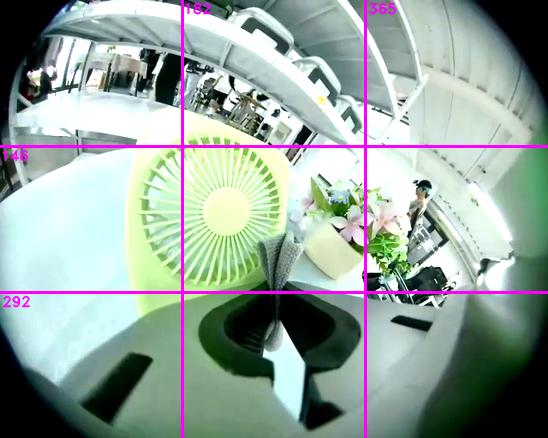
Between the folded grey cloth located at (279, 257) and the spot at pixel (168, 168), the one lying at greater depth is the folded grey cloth located at (279, 257).
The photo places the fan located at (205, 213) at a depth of eight centimetres.
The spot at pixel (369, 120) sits two hundred ninety-five centimetres from the camera.
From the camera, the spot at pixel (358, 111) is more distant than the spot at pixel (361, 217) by forty-two centimetres.
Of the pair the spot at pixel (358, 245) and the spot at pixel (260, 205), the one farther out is the spot at pixel (358, 245).
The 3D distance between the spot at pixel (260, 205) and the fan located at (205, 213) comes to five centimetres.
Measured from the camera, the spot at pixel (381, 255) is twenty centimetres away.
